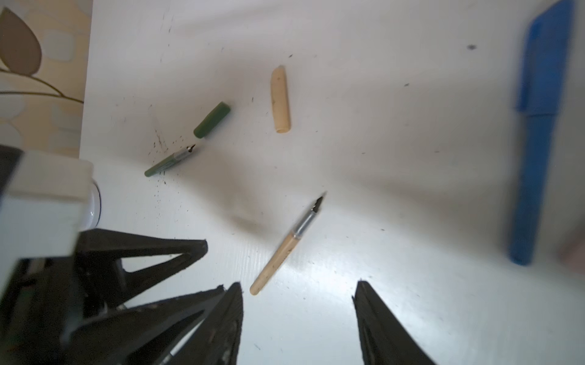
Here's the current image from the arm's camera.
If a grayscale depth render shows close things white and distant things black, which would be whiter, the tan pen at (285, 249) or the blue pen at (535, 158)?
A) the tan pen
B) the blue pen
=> B
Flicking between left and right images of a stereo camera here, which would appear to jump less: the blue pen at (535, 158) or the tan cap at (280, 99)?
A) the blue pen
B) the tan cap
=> B
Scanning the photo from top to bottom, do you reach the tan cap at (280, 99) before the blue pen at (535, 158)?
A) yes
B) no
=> A
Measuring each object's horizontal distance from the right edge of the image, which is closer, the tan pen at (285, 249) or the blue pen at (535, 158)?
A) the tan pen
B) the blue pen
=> B
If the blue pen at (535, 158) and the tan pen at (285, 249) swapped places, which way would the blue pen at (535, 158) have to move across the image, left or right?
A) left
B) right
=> A
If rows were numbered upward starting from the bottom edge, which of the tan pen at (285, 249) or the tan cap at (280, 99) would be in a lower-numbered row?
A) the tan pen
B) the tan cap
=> A
